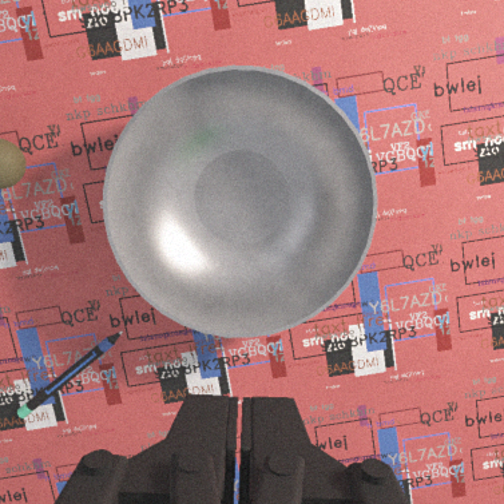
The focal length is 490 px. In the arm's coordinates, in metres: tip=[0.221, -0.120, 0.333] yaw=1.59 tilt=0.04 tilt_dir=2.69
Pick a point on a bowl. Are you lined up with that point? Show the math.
Bowl: pixel (239, 201)
Going straight down, the gripper lands at: (242, 214)
Error right in the picture ~ -0.003 m
Error up in the picture ~ 0.011 m
Picture right, in the arm's axes = (cos(yaw), sin(yaw)) = (cos(1.59), sin(1.59)) = (-0.019, 1.000)
Picture up, in the arm's axes = (-sin(yaw), cos(yaw)) = (-1.000, -0.019)
Move = error right * picture right + error up * picture up = -0.003 * (-0.019, 1.000) + 0.011 * (-1.000, -0.019) = (-0.011, -0.003) m
New position = tip + move = (0.221, -0.120) + (-0.011, -0.003) = (0.210, -0.123) m
Distance to move = sqrt((-0.011)**2 + (-0.003)**2) = 0.011 m
Lined up (within 0.02 m)? 0.011 < 0.02, so yes
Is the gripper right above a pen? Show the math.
Pen: pixel (68, 374)
Going straight down, the gripper lands at: (242, 214)
Error right in the picture ~ -0.145 m
Error up in the picture ~ -0.148 m
Picture right, in the arm's axes = (cos(yaw), sin(yaw)) = (cos(1.59), sin(1.59)) = (-0.019, 1.000)
Picture up, in the arm's axes = (-sin(yaw), cos(yaw)) = (-1.000, -0.019)
Move = error right * picture right + error up * picture up = -0.145 * (-0.019, 1.000) + (-0.148) * (-1.000, -0.019) = (0.151, -0.142) m
New position = tip + move = (0.221, -0.120) + (0.151, -0.142) = (0.372, -0.262) m
Distance to move = sqrt(0.151**2 + (-0.142)**2) = 0.207 m
Lined up (within 0.02 m)? 0.207 >= 0.02, so no
